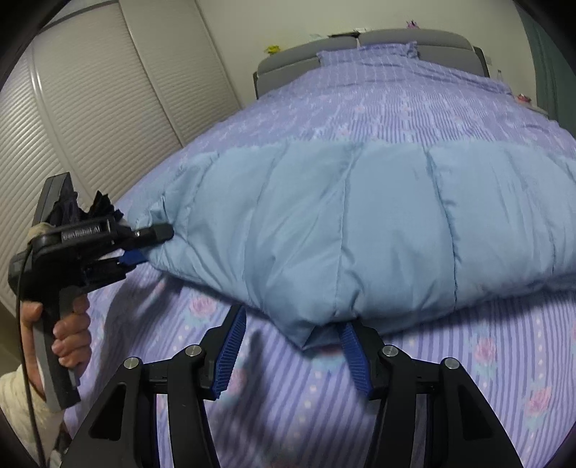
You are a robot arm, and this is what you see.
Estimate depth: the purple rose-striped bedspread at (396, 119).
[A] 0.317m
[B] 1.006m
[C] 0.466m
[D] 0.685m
[A]
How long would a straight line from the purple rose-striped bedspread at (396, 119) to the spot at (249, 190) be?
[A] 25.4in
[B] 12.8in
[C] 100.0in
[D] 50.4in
[B]
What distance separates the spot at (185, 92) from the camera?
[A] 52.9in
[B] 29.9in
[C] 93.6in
[A]
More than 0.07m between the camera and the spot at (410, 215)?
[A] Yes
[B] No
[A]
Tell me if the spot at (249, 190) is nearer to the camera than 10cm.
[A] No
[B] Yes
[A]
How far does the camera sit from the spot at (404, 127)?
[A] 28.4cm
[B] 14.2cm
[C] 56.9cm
[A]
